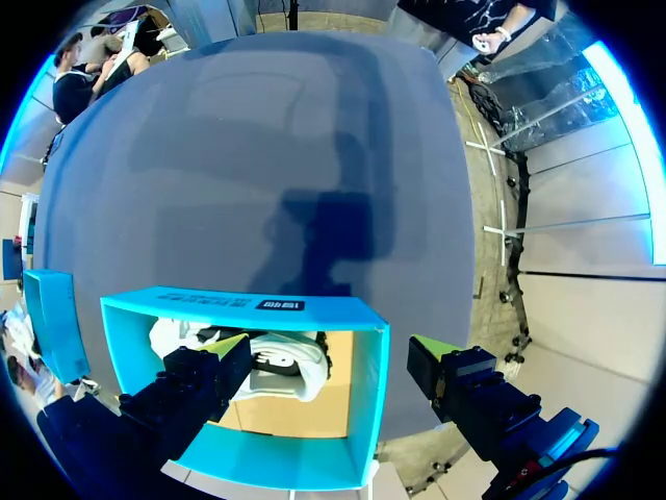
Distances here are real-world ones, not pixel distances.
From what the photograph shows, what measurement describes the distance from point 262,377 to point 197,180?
13.26 inches

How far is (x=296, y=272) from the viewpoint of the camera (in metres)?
0.331

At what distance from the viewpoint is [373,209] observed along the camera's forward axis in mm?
344

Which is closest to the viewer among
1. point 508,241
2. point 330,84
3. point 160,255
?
point 160,255

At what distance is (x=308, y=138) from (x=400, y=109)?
7.77 inches

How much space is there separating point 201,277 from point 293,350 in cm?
19.8

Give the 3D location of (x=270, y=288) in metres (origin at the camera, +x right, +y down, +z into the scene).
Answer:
(-0.094, 0.051, 0.327)

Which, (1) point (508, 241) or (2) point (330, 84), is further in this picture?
(1) point (508, 241)

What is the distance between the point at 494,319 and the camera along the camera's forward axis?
1192 mm

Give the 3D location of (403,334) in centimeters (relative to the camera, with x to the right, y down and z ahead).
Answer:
(12.3, 13.7, 34.5)

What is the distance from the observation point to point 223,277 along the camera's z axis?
32.0 centimetres

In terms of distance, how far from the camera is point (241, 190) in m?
0.326

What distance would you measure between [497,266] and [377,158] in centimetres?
139.0

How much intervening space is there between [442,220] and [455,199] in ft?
0.180

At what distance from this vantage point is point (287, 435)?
315 mm

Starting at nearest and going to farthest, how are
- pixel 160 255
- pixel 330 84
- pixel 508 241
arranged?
pixel 160 255 < pixel 330 84 < pixel 508 241

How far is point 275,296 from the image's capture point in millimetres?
319

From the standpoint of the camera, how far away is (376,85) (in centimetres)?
35.1

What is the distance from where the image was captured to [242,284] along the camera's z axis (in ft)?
1.061

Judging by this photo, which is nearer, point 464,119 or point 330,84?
point 330,84

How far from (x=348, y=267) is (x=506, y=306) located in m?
1.567

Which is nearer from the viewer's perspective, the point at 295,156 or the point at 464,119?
the point at 295,156

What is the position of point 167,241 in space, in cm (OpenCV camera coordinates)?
(-29.2, -2.4, 31.1)
